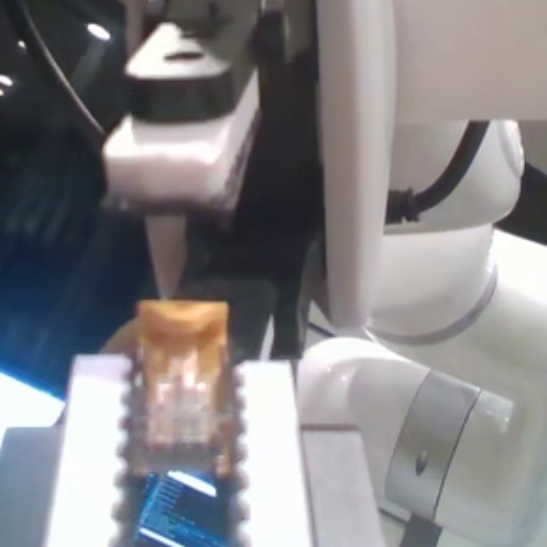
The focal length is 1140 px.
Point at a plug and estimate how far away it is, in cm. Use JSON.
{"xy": [180, 381], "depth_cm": 12.4}
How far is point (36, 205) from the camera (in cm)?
320.4
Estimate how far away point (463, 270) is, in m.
0.469
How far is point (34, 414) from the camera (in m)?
2.197
